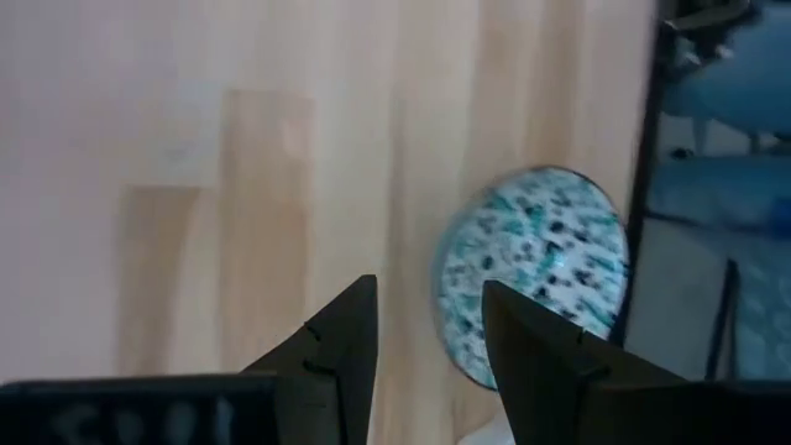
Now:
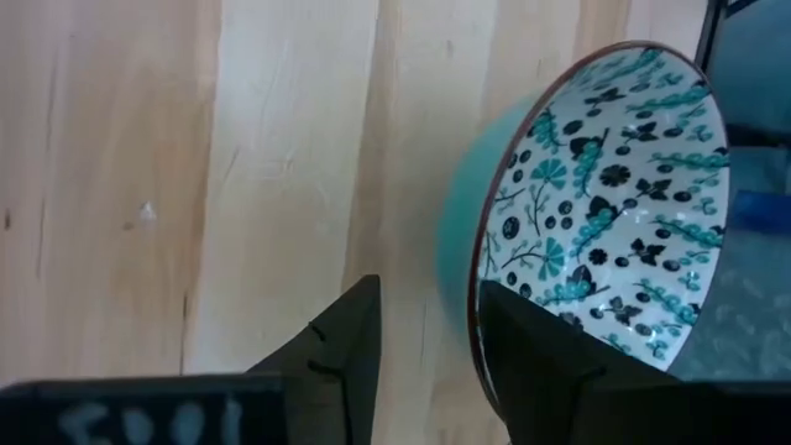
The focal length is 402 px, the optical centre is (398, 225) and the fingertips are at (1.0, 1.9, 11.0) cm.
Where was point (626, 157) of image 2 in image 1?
[561, 216]
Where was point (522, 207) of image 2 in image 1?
[494, 249]
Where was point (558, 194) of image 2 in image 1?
[519, 239]
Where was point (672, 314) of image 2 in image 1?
[597, 319]
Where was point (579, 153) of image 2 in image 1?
[529, 214]
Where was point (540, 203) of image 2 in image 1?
[508, 246]
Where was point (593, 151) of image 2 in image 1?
[539, 212]
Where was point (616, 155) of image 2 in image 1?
[554, 215]
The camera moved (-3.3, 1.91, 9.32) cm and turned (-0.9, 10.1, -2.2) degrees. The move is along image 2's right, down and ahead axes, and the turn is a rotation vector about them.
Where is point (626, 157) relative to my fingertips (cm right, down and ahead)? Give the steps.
Same point in image 1: (561, 216)
Lens distortion: small
Without the rotation = (561, 216) rotated by (0.9, -10.1, 2.2) degrees = (484, 215)
Parallax in x = 484 - 626 = -142 px
Pixels from centre = 484 - 398 = 86 px
Depth = (focal length * move right - pixels from centre * move ahead) / parallax = (402 * (-3.3) - 86 * 9.32) / (-142) = (-1326.6 - 801.52) / (-142) = -2128.12 / (-142) = 15.0 cm
Right of the camera = (x - centre x) * depth / focal length = (626 - 398) * 15.0 / 402 = 8.5 cm
Down from the camera = (y - centre y) * depth / focal length = (157 - 225) * 15.0 / 402 = -2.5 cm
Offset = (right, down, depth) - fingertips = (8.5, -2.5, 15.0) - (1.0, 1.9, 11.0) = (7.5, -4.4, 4.0) cm
Would the fingertips close on that exact spot? no
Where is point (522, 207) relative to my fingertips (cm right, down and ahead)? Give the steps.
Same point in image 1: (494, 249)
Lens distortion: small
Without the rotation = (494, 249) rotated by (0.9, -10.1, 2.2) degrees = (421, 244)
Parallax in x = 421 - 522 = -101 px
Pixels from centre = 421 - 398 = 23 px
Depth = (focal length * move right - pixels from centre * move ahead) / parallax = (402 * (-3.3) - 23 * 9.32) / (-101) = (-1326.6 - 214.36) / (-101) = -1540.96 / (-101) = 15.3 cm
Right of the camera = (x - centre x) * depth / focal length = (522 - 398) * 15.3 / 402 = 4.7 cm
Down from the camera = (y - centre y) * depth / focal length = (207 - 225) * 15.3 / 402 = -0.7 cm
Offset = (right, down, depth) - fingertips = (4.7, -0.7, 15.3) - (1.0, 1.9, 11.0) = (3.7, -2.6, 4.3) cm
Would the fingertips close on that exact spot? no
